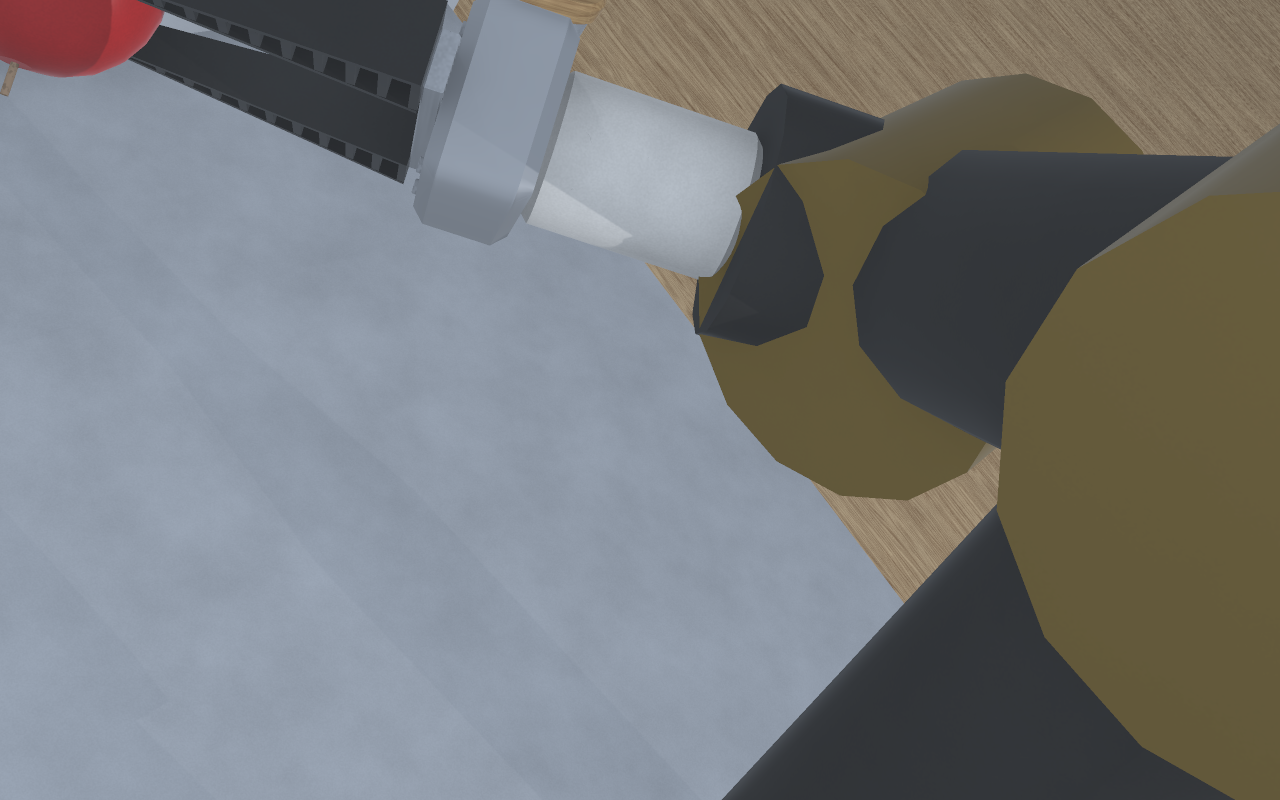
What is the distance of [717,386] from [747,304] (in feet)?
1.460

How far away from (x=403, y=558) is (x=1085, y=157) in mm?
446

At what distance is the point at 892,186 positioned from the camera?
465mm

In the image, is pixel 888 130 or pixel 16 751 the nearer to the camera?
pixel 888 130

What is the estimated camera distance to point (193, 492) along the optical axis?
0.731 metres

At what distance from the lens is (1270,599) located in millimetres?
257

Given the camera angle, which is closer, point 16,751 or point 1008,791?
point 1008,791

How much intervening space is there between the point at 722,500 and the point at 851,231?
0.424 meters

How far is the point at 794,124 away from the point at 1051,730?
23.5cm

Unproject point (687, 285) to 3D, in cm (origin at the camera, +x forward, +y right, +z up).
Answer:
(229.3, 6.7, 16.1)

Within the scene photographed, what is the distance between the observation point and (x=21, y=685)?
64.1cm

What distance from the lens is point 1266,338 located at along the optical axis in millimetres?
243

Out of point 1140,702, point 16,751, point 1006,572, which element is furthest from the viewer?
point 16,751

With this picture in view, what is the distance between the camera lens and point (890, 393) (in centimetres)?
49.2

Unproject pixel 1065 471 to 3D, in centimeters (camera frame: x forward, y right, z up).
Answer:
(27.2, 7.1, -1.2)

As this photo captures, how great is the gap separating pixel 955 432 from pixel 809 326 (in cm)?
5.6

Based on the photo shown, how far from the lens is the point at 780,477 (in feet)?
3.027

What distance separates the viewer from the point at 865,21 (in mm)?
2984

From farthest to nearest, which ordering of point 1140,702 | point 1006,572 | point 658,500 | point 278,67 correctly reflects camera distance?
point 658,500, point 278,67, point 1006,572, point 1140,702

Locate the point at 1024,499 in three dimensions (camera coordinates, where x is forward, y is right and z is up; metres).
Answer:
(0.279, 0.066, -0.017)

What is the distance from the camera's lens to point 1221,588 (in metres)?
0.262

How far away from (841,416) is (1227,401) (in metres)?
0.257

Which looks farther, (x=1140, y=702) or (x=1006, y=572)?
(x=1006, y=572)
